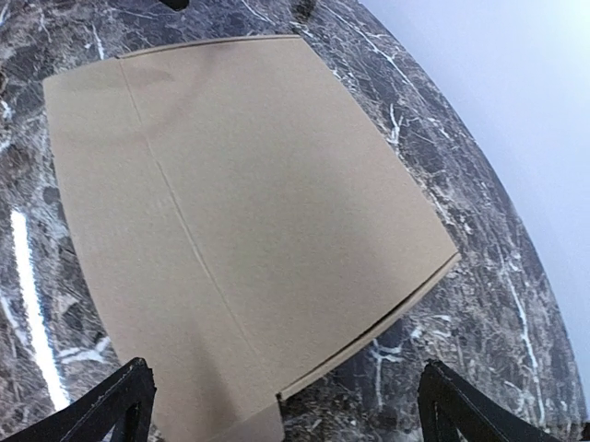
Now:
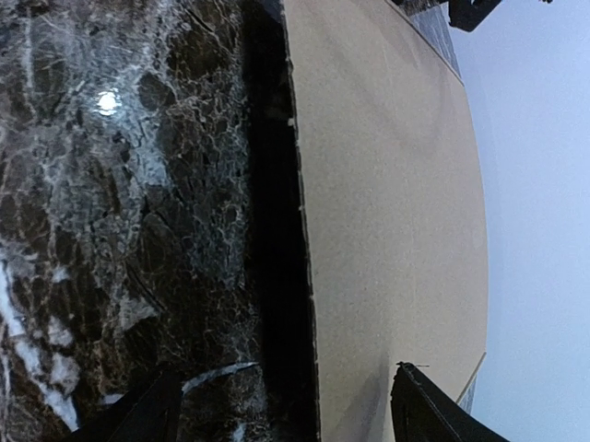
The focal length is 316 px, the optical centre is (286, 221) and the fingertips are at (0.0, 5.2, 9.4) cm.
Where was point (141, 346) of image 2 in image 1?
[73, 320]
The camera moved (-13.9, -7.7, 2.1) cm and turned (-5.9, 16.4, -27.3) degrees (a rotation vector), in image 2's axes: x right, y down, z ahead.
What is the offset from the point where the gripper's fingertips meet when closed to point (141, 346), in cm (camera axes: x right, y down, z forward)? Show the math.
Match in image 1: (73, 320)
Lens distortion: too large to triangulate
Depth by eye ~ 10.1 cm
Right of the camera ~ -5.3 cm
Down from the camera ~ 4.6 cm
From the fingertips = (right, down, depth) - fingertips = (-5.3, 4.6, 10.1) - (0.0, 5.2, 9.4) = (-5.3, -0.6, 0.7) cm
Between the fingers? no
